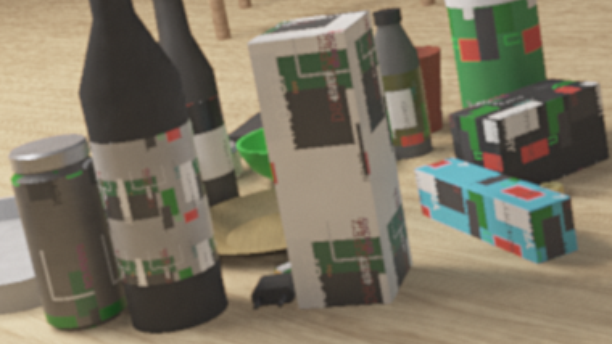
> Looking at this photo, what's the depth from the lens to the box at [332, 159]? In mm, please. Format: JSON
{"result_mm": 877}
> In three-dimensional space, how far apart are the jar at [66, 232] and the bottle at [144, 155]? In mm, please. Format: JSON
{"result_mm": 100}
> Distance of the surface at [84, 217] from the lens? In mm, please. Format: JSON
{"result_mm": 943}
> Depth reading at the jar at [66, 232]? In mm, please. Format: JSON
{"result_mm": 939}
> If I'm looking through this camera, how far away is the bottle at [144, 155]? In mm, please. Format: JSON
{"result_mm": 889}
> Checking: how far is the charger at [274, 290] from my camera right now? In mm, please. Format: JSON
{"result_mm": 937}
